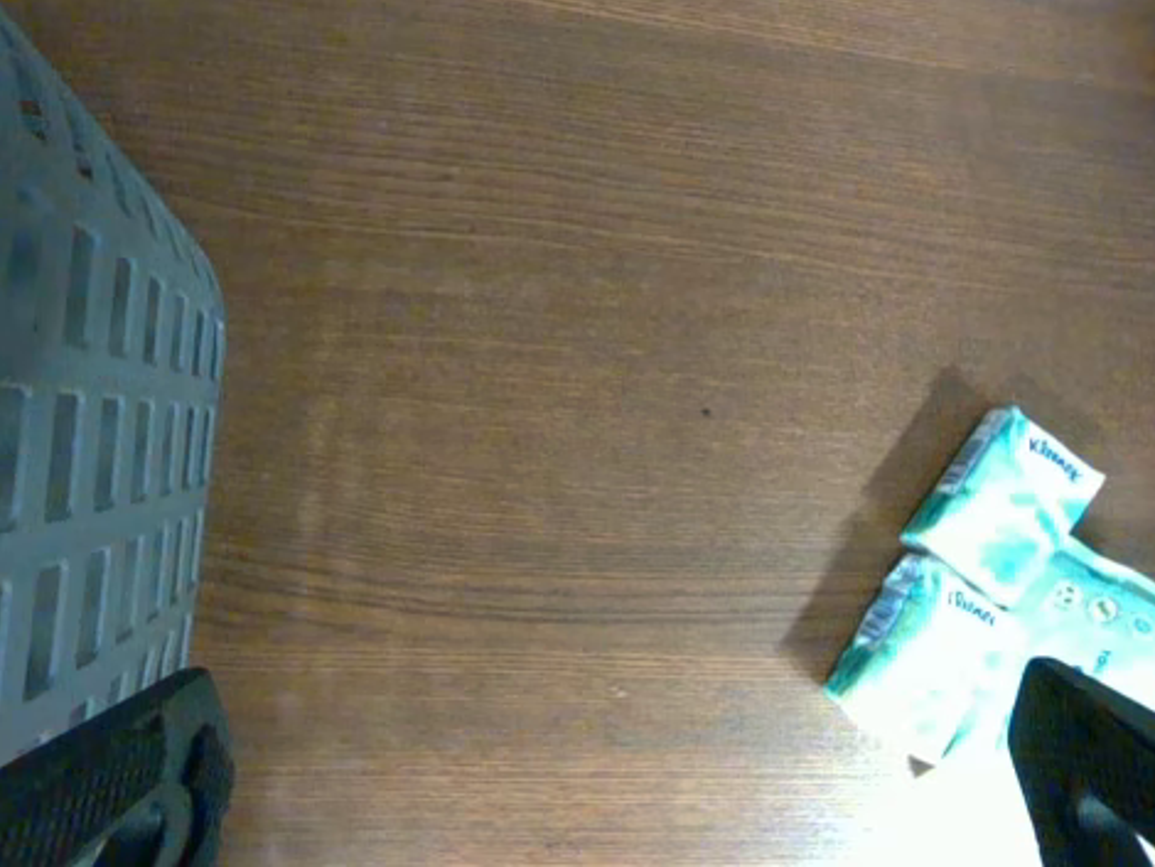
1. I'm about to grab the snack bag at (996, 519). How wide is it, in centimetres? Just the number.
5.7
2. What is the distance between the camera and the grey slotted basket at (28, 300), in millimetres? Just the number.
148
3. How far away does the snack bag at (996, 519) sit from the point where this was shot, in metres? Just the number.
0.344
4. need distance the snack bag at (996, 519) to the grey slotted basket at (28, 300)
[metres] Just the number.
0.341
